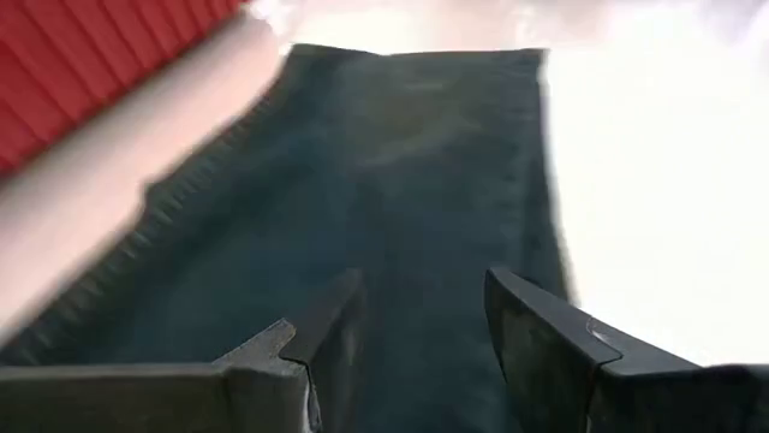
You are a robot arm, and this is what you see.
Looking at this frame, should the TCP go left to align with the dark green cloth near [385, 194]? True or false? True.
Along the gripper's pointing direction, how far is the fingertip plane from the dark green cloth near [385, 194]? Around 0.151 m forward.
